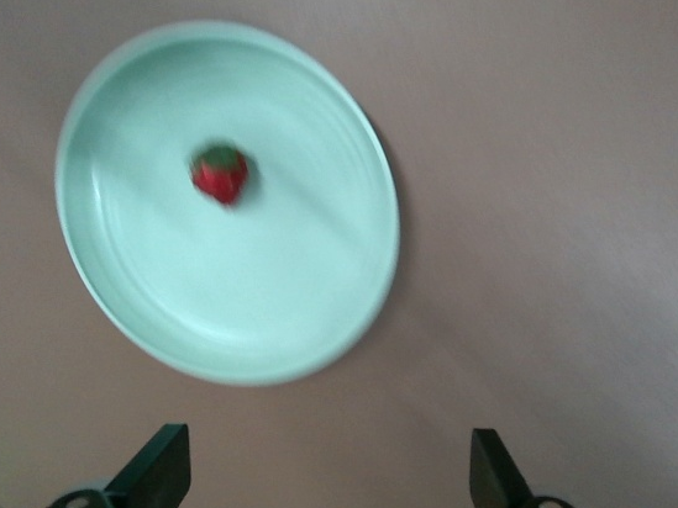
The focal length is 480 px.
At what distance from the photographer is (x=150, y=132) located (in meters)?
0.285

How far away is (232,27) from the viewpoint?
26.9 cm

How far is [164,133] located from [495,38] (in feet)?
0.623

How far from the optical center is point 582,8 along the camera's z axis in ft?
0.767

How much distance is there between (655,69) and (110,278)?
0.325 meters

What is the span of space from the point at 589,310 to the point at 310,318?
165 mm

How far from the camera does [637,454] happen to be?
0.286 m

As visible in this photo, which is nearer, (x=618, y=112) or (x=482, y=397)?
(x=618, y=112)

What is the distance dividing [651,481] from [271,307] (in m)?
0.267

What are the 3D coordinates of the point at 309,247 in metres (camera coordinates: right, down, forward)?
(-0.017, -0.004, 0.286)

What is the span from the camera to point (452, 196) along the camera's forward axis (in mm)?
268

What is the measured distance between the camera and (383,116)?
0.867 feet

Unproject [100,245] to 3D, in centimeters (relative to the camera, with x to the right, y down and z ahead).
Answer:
(-14.6, -0.5, 30.0)

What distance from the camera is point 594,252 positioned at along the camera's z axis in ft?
0.855

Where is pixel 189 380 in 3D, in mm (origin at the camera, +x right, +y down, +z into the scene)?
(-103, 88, 333)

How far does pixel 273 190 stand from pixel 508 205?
0.439 ft

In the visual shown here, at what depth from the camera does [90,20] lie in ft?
0.927

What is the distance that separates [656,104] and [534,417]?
192mm

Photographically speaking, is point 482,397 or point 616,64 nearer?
point 616,64

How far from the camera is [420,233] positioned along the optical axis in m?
0.276
